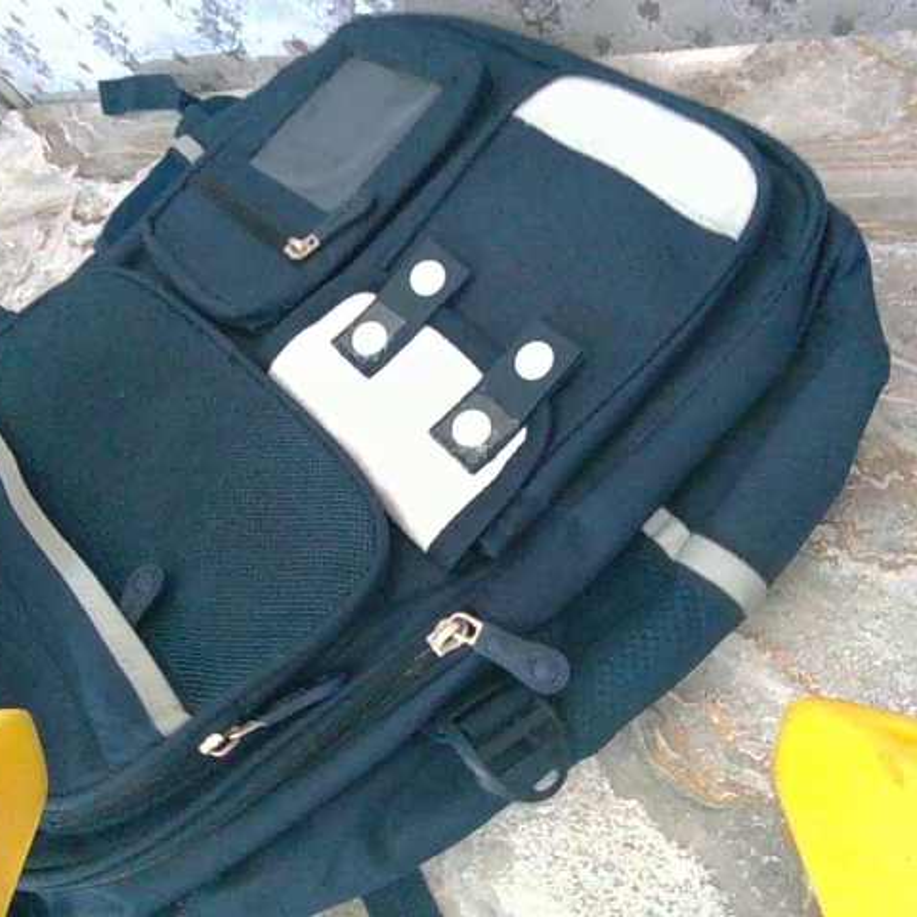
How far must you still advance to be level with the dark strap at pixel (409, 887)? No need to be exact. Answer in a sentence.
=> In the pointing direction, the distance still to close between the jaws and the dark strap at pixel (409, 887) is 0.10 m.
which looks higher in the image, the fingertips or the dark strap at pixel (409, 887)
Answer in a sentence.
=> The fingertips are higher in the image.
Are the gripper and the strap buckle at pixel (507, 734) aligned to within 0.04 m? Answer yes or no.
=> No.
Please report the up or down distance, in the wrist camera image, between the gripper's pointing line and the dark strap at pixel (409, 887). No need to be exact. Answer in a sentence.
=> For the arm to point straight at the dark strap at pixel (409, 887), its up/down shift in the gripper's own frame is 0.18 m down.
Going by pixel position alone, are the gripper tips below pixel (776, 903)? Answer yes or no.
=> No.
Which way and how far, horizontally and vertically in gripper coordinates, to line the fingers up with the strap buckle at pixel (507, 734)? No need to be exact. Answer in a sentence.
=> The sideways and vertical offset from the gripper's axis to the strap buckle at pixel (507, 734) is 0.03 m right and 0.10 m down.
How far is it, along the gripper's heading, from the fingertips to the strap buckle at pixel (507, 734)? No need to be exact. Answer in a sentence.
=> The forward distance from the fingertips along the gripper's axis to the strap buckle at pixel (507, 734) is 0.10 m.
